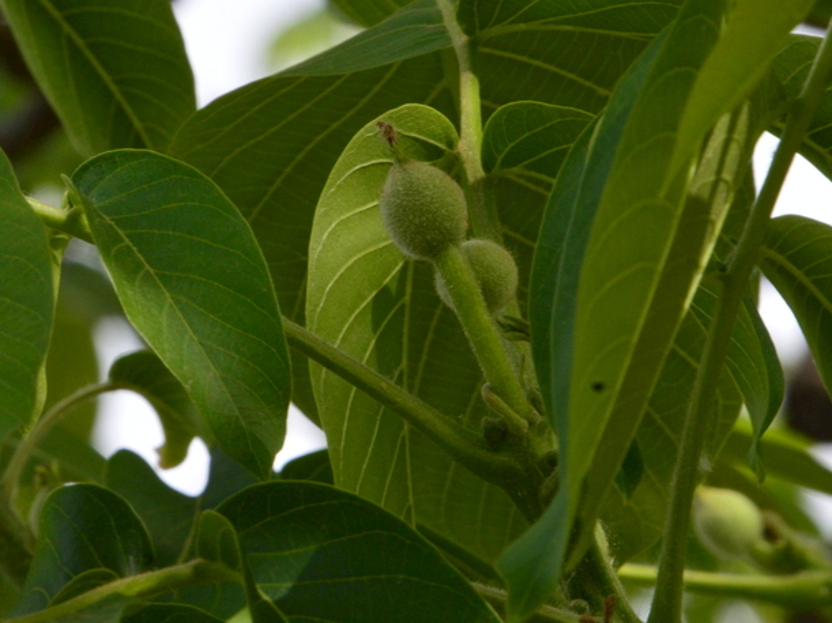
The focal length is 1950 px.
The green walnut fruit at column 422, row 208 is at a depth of 0.432 metres.
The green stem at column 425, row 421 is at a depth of 0.422 metres.
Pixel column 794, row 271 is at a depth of 0.478 metres.
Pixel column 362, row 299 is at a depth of 0.490 metres.
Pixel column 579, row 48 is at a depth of 0.507 metres.
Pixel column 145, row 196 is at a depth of 0.411 metres.
